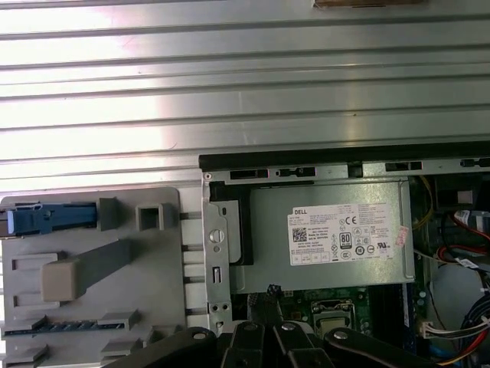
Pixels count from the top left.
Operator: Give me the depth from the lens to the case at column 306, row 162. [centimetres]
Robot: 21.2 centimetres.
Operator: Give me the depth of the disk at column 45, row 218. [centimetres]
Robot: 24.6 centimetres.
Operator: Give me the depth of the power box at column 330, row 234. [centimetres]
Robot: 22.3 centimetres.
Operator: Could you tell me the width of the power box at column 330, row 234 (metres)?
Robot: 0.076 metres.
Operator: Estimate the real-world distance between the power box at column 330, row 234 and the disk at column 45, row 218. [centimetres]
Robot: 22.8 centimetres.
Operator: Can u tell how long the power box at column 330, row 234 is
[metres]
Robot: 0.111 metres.
